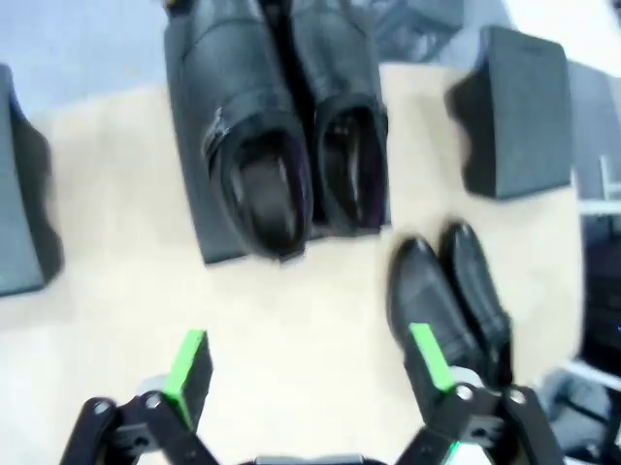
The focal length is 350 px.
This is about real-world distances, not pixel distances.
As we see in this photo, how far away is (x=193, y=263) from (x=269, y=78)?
0.23m

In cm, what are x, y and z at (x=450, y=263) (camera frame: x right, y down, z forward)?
(18.9, 3.5, 44.8)

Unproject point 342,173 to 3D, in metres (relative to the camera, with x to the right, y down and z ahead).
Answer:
(0.025, -0.051, 0.276)

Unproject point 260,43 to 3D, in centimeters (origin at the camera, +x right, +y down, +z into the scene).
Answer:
(-4.0, -15.8, 25.3)

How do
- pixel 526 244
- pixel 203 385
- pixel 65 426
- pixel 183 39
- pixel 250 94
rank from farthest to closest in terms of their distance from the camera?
1. pixel 526 244
2. pixel 65 426
3. pixel 183 39
4. pixel 250 94
5. pixel 203 385

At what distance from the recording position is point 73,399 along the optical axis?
0.35 metres

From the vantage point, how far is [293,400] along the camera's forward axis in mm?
432

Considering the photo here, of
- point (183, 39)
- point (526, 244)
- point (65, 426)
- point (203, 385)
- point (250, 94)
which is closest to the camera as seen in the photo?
point (203, 385)

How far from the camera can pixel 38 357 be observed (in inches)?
13.20

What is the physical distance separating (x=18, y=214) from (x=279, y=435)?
41.8 cm

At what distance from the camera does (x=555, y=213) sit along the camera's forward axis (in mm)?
561

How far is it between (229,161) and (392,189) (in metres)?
0.27

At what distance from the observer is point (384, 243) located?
1.503 feet

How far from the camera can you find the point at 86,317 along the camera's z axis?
357mm

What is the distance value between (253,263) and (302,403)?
0.20m

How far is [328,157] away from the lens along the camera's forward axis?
26.5 cm

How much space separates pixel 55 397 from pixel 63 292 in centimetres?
15.0

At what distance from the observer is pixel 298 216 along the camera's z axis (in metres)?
0.27

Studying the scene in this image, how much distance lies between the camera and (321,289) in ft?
1.43

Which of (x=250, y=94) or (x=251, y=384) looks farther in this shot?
(x=251, y=384)

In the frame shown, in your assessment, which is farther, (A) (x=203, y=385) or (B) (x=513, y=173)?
(B) (x=513, y=173)

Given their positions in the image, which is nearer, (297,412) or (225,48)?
(225,48)

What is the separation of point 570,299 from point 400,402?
1.464ft
